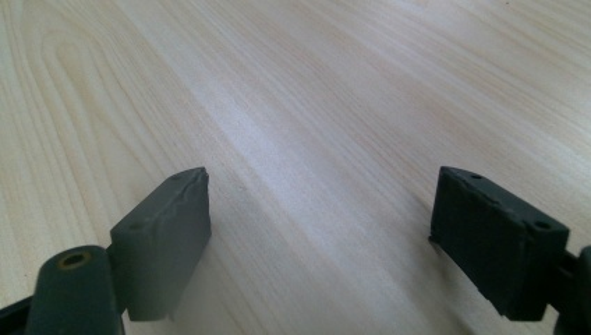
Tell me how far into the scene the spot at column 123, row 180 sits, measured from the camera. Use inches.

4.5

Which of the spot at column 219, row 277 and the spot at column 226, row 42 is at the front, depth-wise?

spot at column 219, row 277

Give me the depth of the spot at column 255, row 205. Use inches.

4.3

how far the spot at column 255, row 205 from the spot at column 219, row 277
Use inches.

1.0

I'd like the distance from the camera to the spot at column 227, row 41. Use inches.

6.0

Give me the depth of the spot at column 177, row 67. Use inches.

5.6

The spot at column 379, row 250 is how far from the camera in inches?

4.0

Work out how far the spot at column 123, row 180 is from the spot at column 227, row 41. Use inches.

3.3

